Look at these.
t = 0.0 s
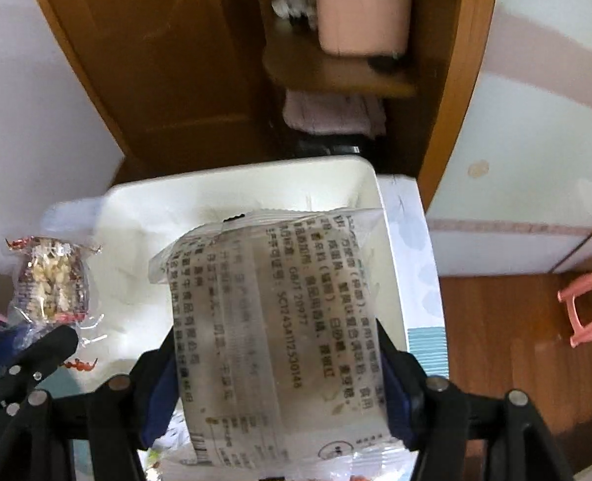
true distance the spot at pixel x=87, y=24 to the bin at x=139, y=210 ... 105.1 cm
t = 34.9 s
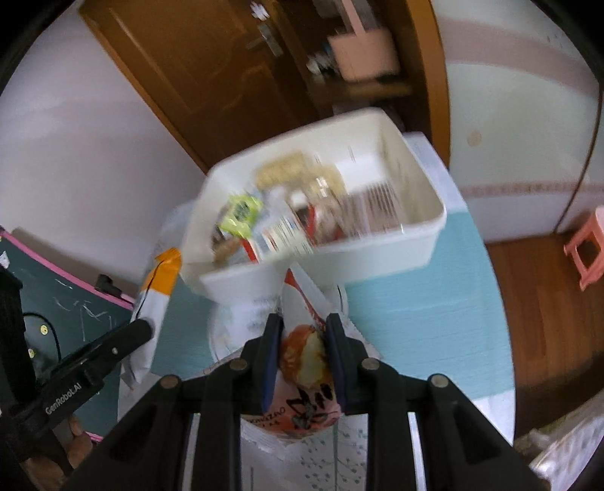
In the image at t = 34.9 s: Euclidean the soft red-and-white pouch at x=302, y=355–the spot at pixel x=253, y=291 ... 19.6 cm
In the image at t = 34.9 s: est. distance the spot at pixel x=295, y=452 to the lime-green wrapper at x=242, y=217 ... 30.5 cm
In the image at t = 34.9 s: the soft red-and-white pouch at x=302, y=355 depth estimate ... 9.9 cm
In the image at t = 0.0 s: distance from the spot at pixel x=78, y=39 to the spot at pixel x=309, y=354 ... 137.8 cm
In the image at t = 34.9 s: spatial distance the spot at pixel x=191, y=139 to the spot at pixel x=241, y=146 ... 33.1 cm
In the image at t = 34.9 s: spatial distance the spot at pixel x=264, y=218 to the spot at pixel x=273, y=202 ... 3.0 cm
